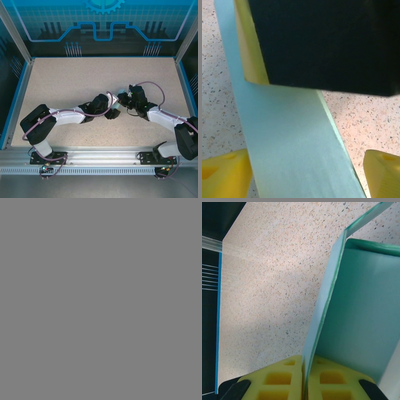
Question: The gripper needs to line up with the box at pixel x=289, y=135; what side-to-side move does that take? Reply in plain English.
Answer: Looks like 0.9cm left.

Question: Camera frame question: should the TCP go up or down to point at the box at pixel x=289, y=135? Reply in plain English.
Answer: Move up in the image.

